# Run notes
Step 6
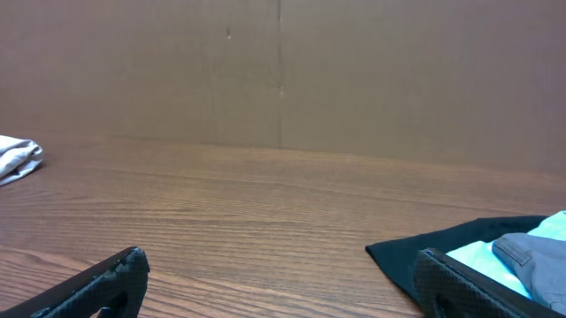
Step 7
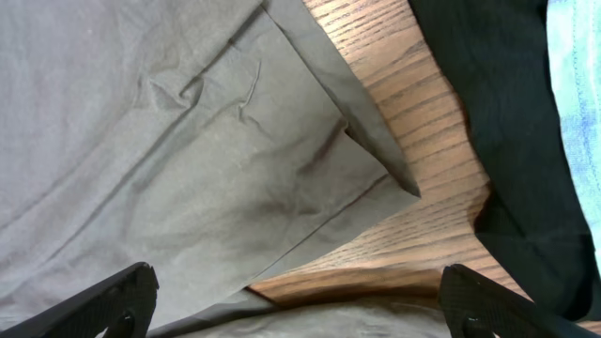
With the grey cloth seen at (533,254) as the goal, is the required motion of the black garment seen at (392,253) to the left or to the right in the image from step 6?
right
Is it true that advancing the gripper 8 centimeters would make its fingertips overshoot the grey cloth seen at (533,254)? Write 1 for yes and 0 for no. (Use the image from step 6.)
0
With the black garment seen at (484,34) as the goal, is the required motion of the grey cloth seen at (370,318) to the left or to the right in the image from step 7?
right
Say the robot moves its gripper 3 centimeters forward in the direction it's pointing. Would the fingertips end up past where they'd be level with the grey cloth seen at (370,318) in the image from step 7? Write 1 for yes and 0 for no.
0
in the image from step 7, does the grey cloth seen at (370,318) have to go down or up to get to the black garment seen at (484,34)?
up
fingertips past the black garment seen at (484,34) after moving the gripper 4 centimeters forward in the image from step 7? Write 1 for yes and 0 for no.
0
